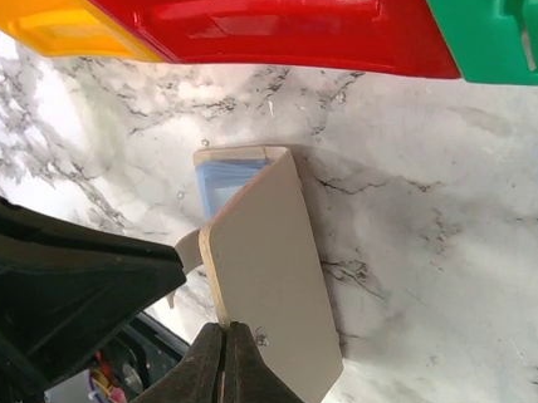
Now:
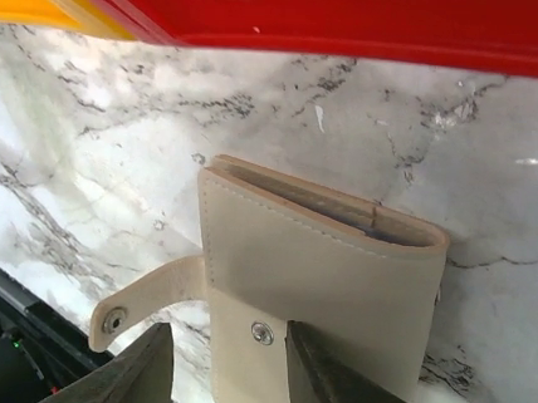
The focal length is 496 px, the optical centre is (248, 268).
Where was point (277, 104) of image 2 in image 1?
[248, 102]
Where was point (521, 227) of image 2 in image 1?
[374, 163]
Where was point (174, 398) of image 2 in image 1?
[190, 341]
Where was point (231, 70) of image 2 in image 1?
[223, 83]
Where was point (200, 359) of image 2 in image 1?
[207, 299]
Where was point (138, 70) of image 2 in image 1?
[169, 86]
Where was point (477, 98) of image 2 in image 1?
[344, 89]
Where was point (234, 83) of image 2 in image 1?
[224, 90]
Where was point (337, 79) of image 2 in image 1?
[278, 84]
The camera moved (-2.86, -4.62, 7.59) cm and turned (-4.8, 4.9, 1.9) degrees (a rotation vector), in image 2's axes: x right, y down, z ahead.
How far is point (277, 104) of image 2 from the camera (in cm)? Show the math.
Same point in image 1: (248, 102)
Lens distortion: small
Without the rotation = (248, 102) rotated by (4.8, -4.9, -1.9) degrees = (198, 54)
Parallax in x = 198 - 277 = -79 px
Pixels from centre = 198 - 248 = -50 px
Depth = (focal length * move right - pixels from centre * move ahead) / parallax = (496 * (-2.86) - (-50) * 7.59) / (-79) = (-1418.56 - (-379.5)) / (-79) = -1039.06 / (-79) = 13.2 cm
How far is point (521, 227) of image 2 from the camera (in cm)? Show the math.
Same point in image 1: (374, 163)
Lens distortion: small
Without the rotation = (374, 163) rotated by (4.8, -4.9, -1.9) degrees = (328, 117)
Parallax in x = 328 - 521 = -193 px
Pixels from centre = 328 - 248 = 80 px
Depth = (focal length * move right - pixels from centre * move ahead) / parallax = (496 * (-2.86) - 80 * 7.59) / (-193) = (-1418.56 - 607.2) / (-193) = -2025.76 / (-193) = 10.5 cm
